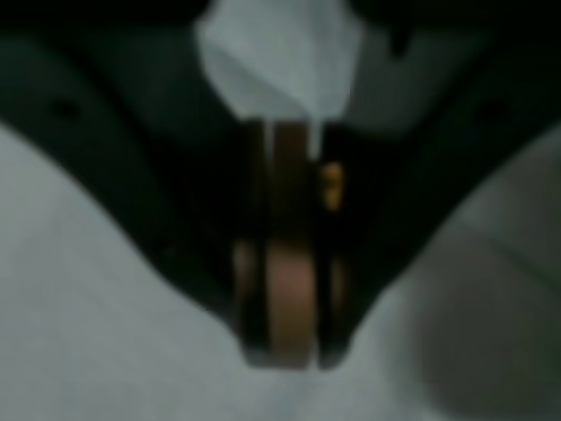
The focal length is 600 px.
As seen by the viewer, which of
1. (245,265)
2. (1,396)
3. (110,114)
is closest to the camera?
(110,114)

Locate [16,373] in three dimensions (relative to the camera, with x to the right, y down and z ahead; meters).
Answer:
(-0.069, 0.043, 0.155)

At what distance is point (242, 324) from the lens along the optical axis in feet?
0.313

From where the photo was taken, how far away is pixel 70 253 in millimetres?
163

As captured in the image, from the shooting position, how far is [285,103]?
0.578 ft

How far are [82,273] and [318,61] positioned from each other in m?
0.090

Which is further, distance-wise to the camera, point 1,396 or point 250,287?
point 1,396

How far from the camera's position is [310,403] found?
162 millimetres

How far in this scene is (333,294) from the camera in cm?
9.1

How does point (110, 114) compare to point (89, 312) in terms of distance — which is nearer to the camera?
point (110, 114)

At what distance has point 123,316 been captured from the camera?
161 mm

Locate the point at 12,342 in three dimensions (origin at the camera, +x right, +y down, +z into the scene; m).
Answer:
(-0.070, 0.035, 0.156)

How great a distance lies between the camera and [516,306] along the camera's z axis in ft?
0.577

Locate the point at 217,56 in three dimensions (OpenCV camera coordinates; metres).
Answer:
(-0.018, -0.043, 0.177)

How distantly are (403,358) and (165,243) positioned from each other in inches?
4.25

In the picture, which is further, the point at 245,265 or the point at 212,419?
the point at 212,419

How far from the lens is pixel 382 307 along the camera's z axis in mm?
171

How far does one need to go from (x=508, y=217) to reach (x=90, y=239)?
121 mm

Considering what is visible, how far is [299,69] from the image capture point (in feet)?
0.587

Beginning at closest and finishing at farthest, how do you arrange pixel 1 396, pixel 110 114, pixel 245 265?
pixel 110 114 < pixel 245 265 < pixel 1 396

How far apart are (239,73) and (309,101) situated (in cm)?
2.1

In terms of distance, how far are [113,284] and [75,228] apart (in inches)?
0.73

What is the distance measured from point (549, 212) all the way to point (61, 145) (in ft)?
0.522
